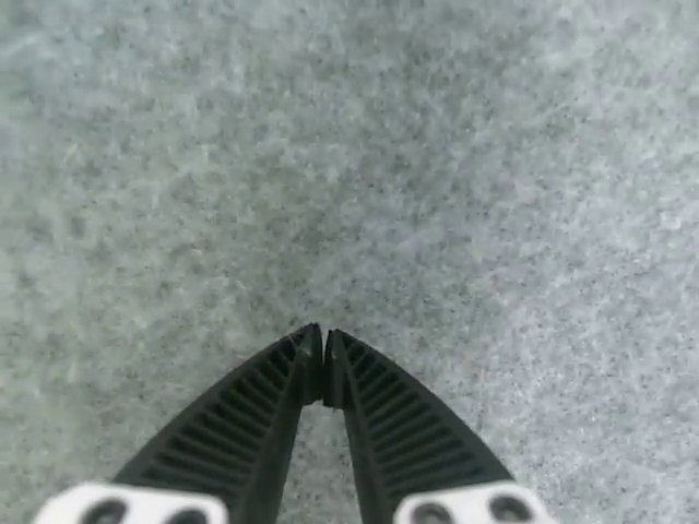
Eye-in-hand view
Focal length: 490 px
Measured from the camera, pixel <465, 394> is 0.144 metres away.
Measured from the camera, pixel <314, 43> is 0.129 metres away.
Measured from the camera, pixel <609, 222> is 0.142 metres away.
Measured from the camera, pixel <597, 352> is 0.146 metres away.
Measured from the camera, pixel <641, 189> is 0.141 metres away.
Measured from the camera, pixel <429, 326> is 0.141 metres away.
